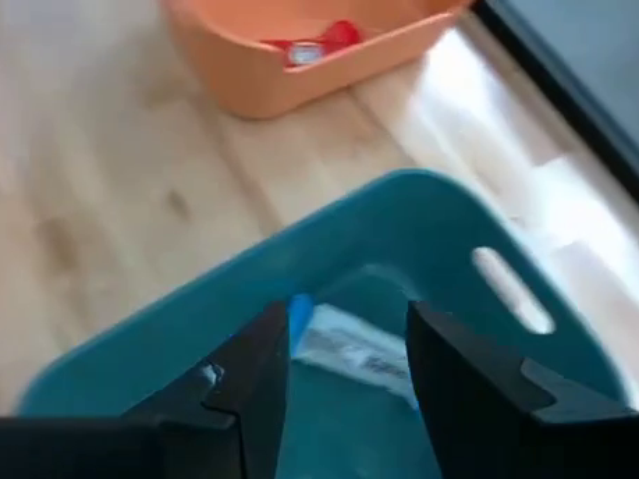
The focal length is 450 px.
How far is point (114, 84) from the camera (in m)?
0.28
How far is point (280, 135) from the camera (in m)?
0.29
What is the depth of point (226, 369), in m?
0.07
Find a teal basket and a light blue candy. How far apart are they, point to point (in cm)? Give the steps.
Teal basket: pixel (432, 238), depth: about 22.4 cm
Light blue candy: pixel (352, 354), depth: about 22.3 cm
Gap in the image plane: about 6.9 cm
Depth gap = 22.4 - 22.3 = 0.1 cm
Distance = sqrt(gap in the image plane^2 + depth gap^2) = sqrt(6.9^2 + 0.1^2) = 6.9 cm
